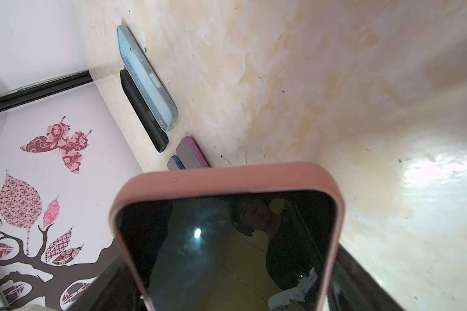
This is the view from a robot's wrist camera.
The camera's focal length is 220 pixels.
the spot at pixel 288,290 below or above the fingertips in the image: below
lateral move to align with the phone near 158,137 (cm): left: 13.3
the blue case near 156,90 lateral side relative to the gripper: left
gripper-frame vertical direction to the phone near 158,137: down
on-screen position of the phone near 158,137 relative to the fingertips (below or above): above
